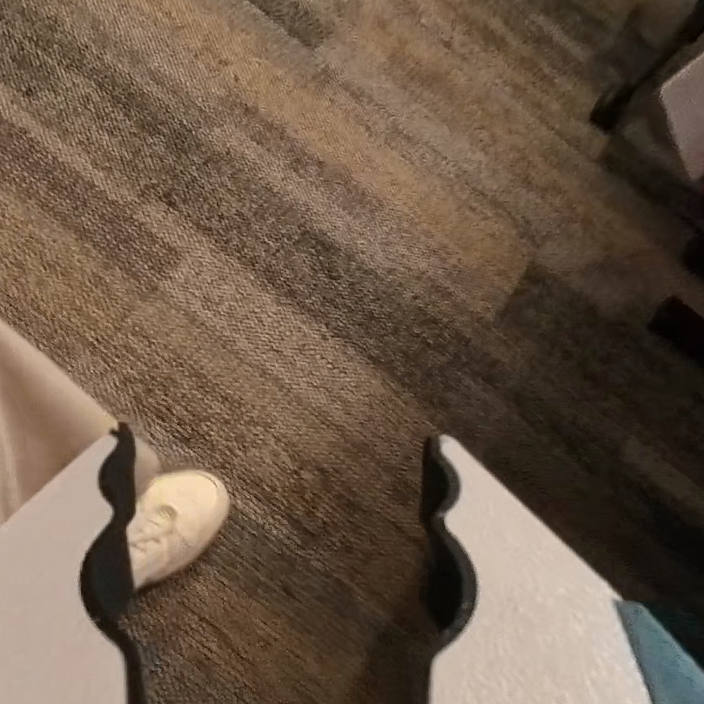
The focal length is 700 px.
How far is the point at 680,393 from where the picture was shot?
47.95 inches

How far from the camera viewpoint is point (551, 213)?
52.64 inches

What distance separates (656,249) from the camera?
4.604 ft

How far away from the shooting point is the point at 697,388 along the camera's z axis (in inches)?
48.93

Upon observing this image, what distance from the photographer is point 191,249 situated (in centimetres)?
98.1

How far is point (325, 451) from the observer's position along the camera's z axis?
0.891 meters

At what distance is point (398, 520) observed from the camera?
0.878 metres

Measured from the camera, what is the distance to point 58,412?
0.254 metres

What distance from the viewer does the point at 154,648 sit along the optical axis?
67.2cm
